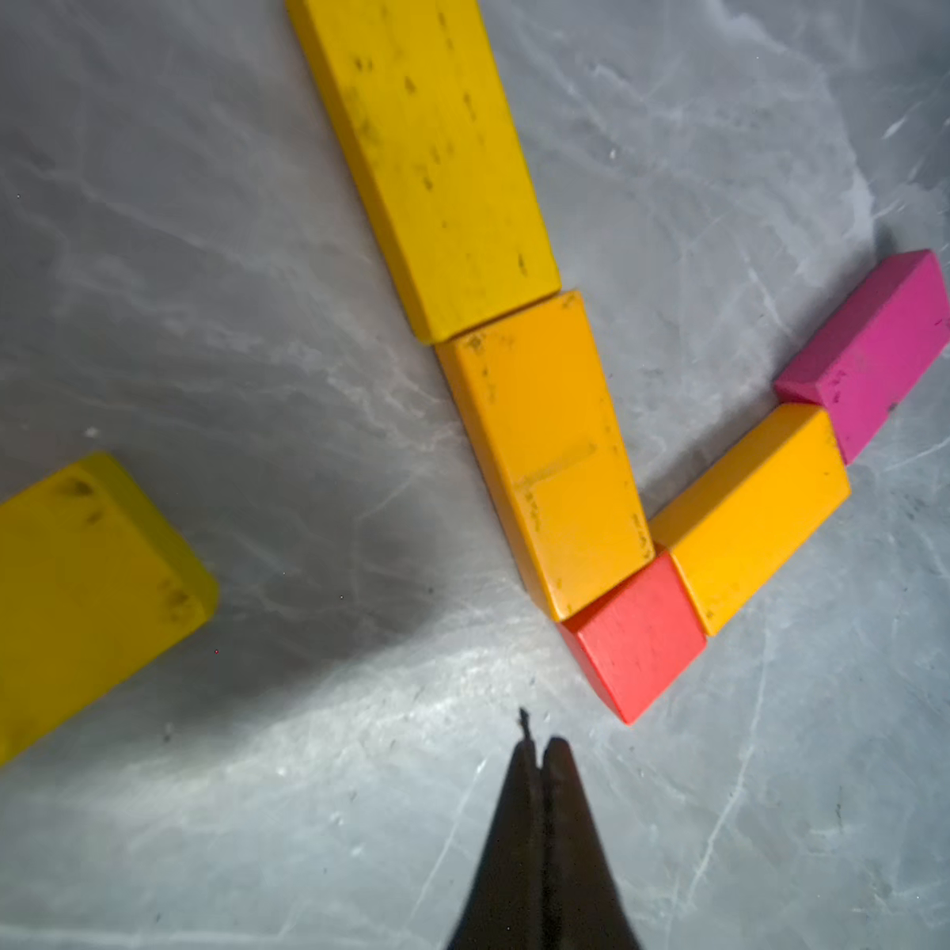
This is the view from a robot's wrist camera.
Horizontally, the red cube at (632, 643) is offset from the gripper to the right.
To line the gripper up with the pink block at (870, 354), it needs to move 93 millimetres right.
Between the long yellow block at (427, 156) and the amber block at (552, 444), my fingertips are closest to the amber block.
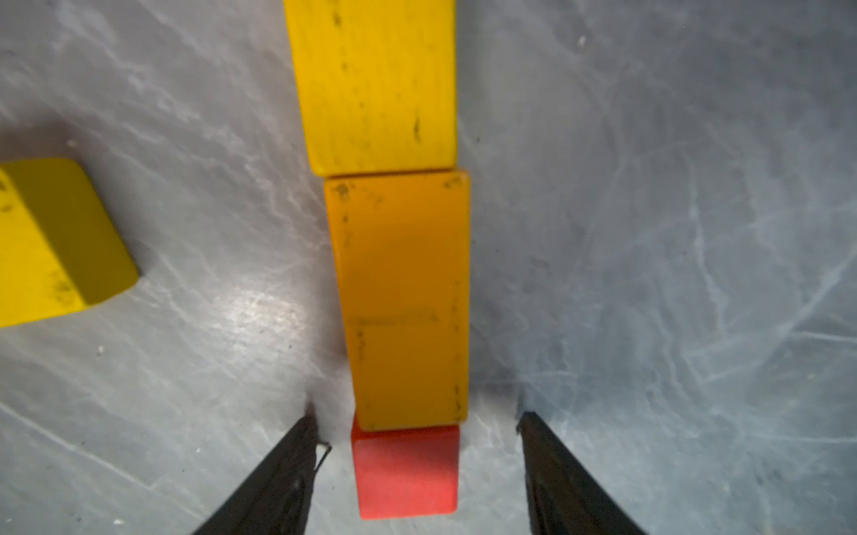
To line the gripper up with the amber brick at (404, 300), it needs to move 4 millimetres left.
